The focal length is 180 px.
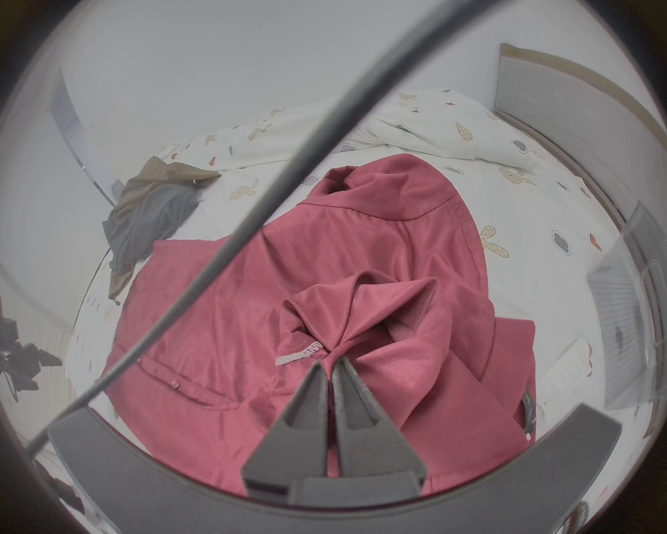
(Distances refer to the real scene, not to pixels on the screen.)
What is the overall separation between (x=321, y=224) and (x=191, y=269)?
0.186 m

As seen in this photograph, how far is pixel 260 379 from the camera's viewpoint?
0.148 m

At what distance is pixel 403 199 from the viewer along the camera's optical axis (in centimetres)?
18.1

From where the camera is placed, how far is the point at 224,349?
0.168 meters

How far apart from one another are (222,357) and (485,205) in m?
0.418

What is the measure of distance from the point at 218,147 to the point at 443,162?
2.666ft

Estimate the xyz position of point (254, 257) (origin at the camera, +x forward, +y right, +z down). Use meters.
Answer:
(0.176, -0.080, -0.010)

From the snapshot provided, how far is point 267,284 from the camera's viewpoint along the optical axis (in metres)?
0.175

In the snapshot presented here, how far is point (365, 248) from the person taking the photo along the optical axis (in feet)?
0.537

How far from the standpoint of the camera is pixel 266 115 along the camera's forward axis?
0.680 m

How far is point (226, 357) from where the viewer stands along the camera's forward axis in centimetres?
16.5

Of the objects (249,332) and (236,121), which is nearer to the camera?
(249,332)

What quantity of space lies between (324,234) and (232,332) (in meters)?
0.144

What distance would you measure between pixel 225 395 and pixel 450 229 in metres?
0.294

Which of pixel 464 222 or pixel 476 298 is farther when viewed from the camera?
pixel 464 222

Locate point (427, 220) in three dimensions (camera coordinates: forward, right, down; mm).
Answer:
(181, 105, -51)

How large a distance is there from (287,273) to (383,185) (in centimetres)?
12.9

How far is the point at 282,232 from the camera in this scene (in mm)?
173

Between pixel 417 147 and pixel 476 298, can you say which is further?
pixel 417 147

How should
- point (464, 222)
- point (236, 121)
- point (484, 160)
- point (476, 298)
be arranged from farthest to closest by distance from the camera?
point (236, 121) > point (484, 160) > point (464, 222) > point (476, 298)

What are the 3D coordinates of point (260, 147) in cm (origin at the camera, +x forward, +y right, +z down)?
(45.9, -21.9, -35.9)

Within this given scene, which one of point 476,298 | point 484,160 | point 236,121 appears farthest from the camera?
point 236,121

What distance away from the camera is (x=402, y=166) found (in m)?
0.180
